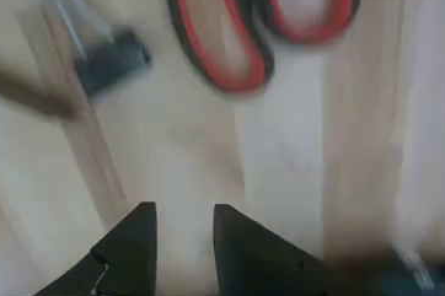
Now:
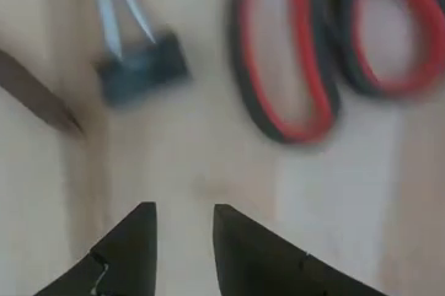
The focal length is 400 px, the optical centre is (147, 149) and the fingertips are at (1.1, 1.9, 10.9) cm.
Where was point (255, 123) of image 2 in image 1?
[210, 83]
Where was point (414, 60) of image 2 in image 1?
[327, 11]
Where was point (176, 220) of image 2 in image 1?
[167, 169]
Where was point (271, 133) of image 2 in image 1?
[223, 89]
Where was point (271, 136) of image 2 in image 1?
[224, 92]
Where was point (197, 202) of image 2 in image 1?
[178, 150]
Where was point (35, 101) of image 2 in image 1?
[34, 102]
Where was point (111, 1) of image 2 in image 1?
[69, 17]
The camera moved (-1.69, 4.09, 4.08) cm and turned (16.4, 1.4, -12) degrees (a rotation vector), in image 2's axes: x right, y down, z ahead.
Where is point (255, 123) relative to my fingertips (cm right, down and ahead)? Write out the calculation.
In image 1: (210, 83)
Lens distortion: small
With the camera's turn undone = (210, 83) rotated by (-16.4, -1.4, 12) degrees = (200, 211)
Shift in y = 211 - 123 = 88 px
Pixels from centre = 211 - 149 = 62 px
Depth = (focal length · move down - pixels from centre · move ahead) / shift = (400 · 4.09 - 62 · 4.08) / 88 = (1636 - 252.96) / 88 = 1383.04 / 88 = 15.7 cm
Right of the camera = (x - centre x) · depth / focal length = (255 - 147) · 15.7 / 400 = 4.2 cm
Down from the camera = (y - centre y) · depth / focal length = (123 - 149) · 15.7 / 400 = -1.0 cm
From the fingertips = (right, down, depth) - fingertips = (4.2, -1.0, 15.7) - (1.1, 1.9, 10.9) = (3.1, -2.9, 4.8) cm
If I closed now, would that point be between the fingertips? no
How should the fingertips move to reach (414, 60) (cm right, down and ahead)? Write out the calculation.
In image 1: (327, 11)
Lens distortion: small
With the camera's turn undone = (327, 11) rotated by (-16.4, -1.4, 12) degrees = (320, 167)
Shift in y = 167 - 60 = 107 px
Pixels from centre = 167 - 149 = 18 px
Depth = (focal length · move down - pixels from centre · move ahead) / shift = (400 · 4.09 - 18 · 4.08) / 107 = (1636 - 73.44) / 107 = 1562.56 / 107 = 14.6 cm
Right of the camera ≈ 9.9 cm
Down from the camera ≈ -3.3 cm
From the fingertips = (right, down, depth) - fingertips = (9.9, -3.3, 14.6) - (1.1, 1.9, 10.9) = (8.8, -5.2, 3.7) cm
If I closed now, would that point be between the fingertips? no
